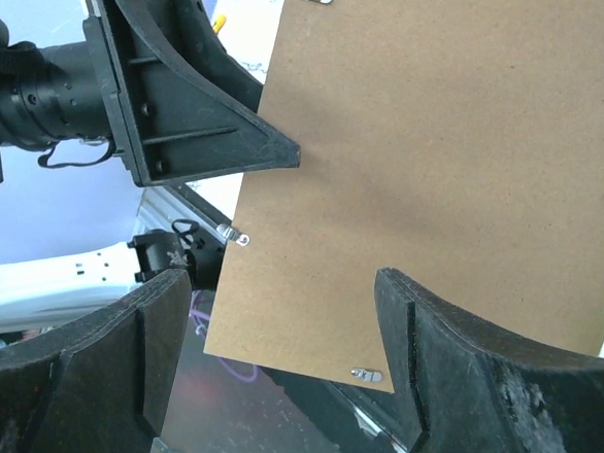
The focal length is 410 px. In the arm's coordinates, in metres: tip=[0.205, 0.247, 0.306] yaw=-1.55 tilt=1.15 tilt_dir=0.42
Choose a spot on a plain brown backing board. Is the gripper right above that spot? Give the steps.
Plain brown backing board: at (453, 106)
Spot straight below the gripper: (471, 274)
Error right in the picture ≈ 0.008 m, after correcting for the viewing angle (in raw pixels, the point is left of the landing spot)
Error up in the picture ≈ 0.116 m
Picture right, in the arm's axes = (cos(yaw), sin(yaw)) = (cos(-1.55), sin(-1.55)) = (0.021, -1.000)
Picture up, in the arm's axes = (-sin(yaw), cos(yaw)) = (1.000, 0.021)
Move = error right × picture right + error up × picture up = 0.008 × (0.021, -1.000) + 0.116 × (1.000, 0.021) = (0.116, -0.006) m
Target = tip + move = (0.205, 0.247) + (0.116, -0.006) = (0.321, 0.241) m
Distance to move = √(0.116² + (-0.006)²) = 0.116 m
Lined up (within 0.02 m)? 0.116 ≥ 0.02, so no
